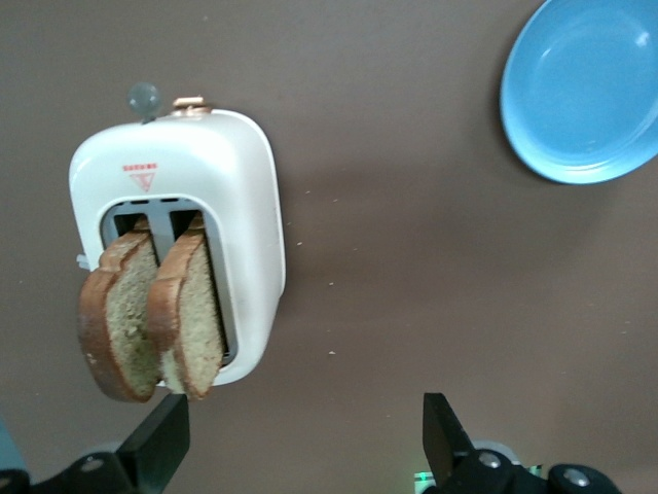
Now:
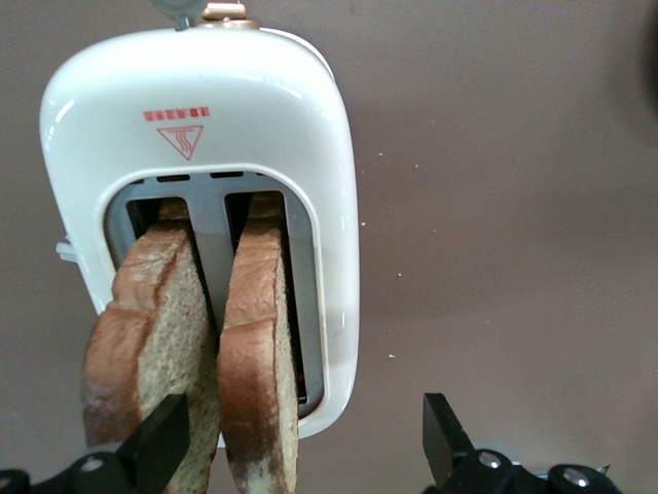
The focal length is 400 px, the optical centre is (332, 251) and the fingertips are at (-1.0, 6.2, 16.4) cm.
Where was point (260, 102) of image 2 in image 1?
[185, 160]
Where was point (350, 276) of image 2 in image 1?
[248, 263]
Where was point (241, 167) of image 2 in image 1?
[176, 195]
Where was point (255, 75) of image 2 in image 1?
[182, 146]
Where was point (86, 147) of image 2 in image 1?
[92, 185]
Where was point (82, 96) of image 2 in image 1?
[91, 158]
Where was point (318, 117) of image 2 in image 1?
[218, 167]
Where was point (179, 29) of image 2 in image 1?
[143, 123]
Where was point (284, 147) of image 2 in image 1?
[199, 184]
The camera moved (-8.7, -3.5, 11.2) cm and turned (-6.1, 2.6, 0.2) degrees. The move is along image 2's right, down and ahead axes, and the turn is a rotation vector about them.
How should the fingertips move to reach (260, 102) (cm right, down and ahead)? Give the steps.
Match in image 1: (185, 160)
Lens distortion: small
Without the rotation = (185, 160) rotated by (6.1, -2.6, -0.2) degrees = (159, 112)
Disparity in x = 159 − 260 = -101 px
Pixels from centre = 159 − 332 = -173 px
Depth = (focal length × move right − pixels from centre × move ahead) ÷ disparity = (400 × (-8.7) − (-173) × 11.2) ÷ (-101) = (-3480 − (-1937.6)) ÷ (-101) = -1542.4 ÷ (-101) = 15.3 cm
Right of the camera = (x − centre x) × depth ÷ focal length = (260 − 332) × 15.3 ÷ 400 = -2.8 cm
Down from the camera = (y − centre y) × depth ÷ focal length = (102 − 251) × 15.3 ÷ 400 = -5.7 cm
From the fingertips = (right, down, depth) − fingertips = (-2.8, -5.7, 15.3) − (-1.0, 6.2, 16.4) = (-1.8, -11.9, -1.1) cm
Between the fingers? no
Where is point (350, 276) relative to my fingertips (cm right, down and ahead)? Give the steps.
Match in image 1: (248, 263)
Lens distortion: small
Without the rotation = (248, 263) rotated by (6.1, -2.6, -0.2) degrees = (229, 221)
Disparity in x = 229 − 350 = -121 px
Pixels from centre = 229 − 332 = -103 px
Depth = (focal length × move right − pixels from centre × move ahead) ÷ disparity = (400 × (-8.7) − (-103) × 11.2) ÷ (-121) = (-3480 − (-1153.6)) ÷ (-121) = -2326.4 ÷ (-121) = 19.2 cm
Right of the camera = (x − centre x) × depth ÷ focal length = (350 − 332) × 19.2 ÷ 400 = 0.9 cm
Down from the camera = (y − centre y) × depth ÷ focal length = (276 − 251) × 19.2 ÷ 400 = 1.2 cm
From the fingertips = (right, down, depth) − fingertips = (0.9, 1.2, 19.2) − (-1.0, 6.2, 16.4) = (1.9, -5.0, 2.8) cm
Between the fingers? no
